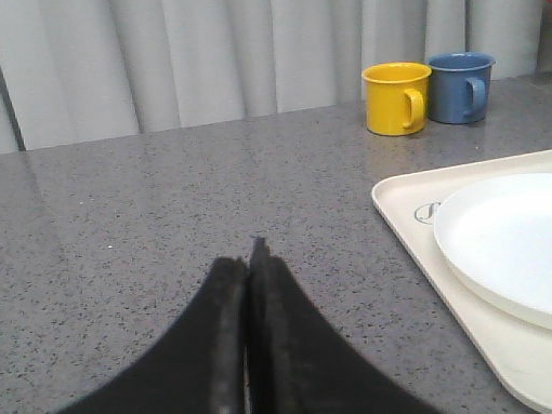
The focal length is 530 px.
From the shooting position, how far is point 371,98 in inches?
24.67

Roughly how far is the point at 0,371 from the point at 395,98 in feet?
1.529

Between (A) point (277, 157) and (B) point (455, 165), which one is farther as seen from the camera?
(A) point (277, 157)

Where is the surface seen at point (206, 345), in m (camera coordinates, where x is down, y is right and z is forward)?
(0.021, -0.011, 0.082)

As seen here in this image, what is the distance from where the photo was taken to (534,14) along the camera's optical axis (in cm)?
74.1

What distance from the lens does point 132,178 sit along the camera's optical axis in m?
0.593

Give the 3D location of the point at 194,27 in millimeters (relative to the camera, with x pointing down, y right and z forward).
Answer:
(-231, -105, 667)

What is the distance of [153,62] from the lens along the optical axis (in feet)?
2.265

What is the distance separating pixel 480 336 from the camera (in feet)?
1.073

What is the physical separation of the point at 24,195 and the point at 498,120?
556 mm

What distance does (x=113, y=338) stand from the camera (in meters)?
0.366

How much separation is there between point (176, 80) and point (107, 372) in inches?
17.71

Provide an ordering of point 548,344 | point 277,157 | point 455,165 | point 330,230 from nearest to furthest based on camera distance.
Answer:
point 548,344 < point 330,230 < point 455,165 < point 277,157

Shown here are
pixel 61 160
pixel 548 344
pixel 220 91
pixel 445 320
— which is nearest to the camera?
pixel 548 344

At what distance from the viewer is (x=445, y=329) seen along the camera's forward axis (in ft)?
1.147

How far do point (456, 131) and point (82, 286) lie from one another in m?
0.445

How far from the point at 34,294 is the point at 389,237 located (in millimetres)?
289

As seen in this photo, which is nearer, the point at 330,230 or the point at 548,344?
the point at 548,344

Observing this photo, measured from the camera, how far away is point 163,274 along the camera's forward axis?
1.402 ft

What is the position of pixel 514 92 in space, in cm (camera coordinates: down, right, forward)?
(-15.4, 31.8, 72.2)

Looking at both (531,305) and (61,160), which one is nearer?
(531,305)

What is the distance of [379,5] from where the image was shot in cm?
69.6
